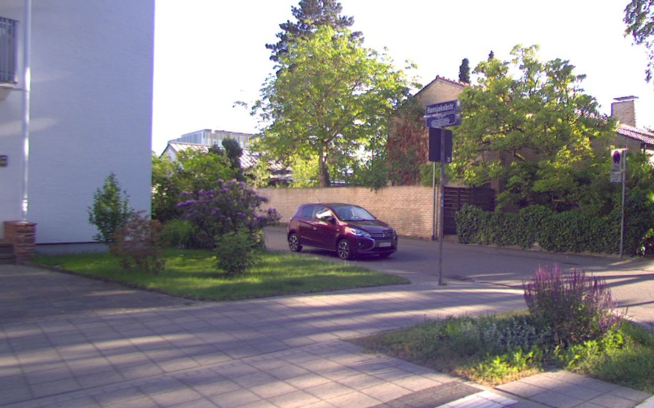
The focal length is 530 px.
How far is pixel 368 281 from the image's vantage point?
9196 millimetres

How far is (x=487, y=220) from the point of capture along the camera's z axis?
60.6ft

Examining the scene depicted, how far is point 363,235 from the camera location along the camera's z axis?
14.0 metres

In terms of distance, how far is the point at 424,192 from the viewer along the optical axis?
21055mm

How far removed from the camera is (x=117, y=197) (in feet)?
37.8

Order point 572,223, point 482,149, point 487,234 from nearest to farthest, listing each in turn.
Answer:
point 572,223 → point 487,234 → point 482,149

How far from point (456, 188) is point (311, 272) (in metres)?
12.6

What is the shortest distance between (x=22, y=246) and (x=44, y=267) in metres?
0.62

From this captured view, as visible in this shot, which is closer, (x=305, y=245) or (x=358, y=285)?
(x=358, y=285)

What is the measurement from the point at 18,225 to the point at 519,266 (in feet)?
34.2

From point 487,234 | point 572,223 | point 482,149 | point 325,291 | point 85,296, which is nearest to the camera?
point 85,296

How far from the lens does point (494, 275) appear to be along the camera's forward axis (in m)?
11.2

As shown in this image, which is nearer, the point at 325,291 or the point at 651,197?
the point at 325,291

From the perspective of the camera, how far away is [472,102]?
60.3ft

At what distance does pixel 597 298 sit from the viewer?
8.38m

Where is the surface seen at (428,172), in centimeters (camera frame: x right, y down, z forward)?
(416, -121, 2117)

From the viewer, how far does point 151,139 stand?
39.9ft

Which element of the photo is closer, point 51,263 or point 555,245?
point 51,263

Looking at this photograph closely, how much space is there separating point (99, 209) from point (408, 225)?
13079mm

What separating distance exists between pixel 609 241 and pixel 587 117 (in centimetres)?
410

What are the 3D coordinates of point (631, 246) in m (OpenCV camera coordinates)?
(8.78, 1.20, 14.31)

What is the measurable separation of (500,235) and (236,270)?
457 inches

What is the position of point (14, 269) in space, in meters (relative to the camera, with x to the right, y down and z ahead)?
(-5.08, 1.04, 9.38)
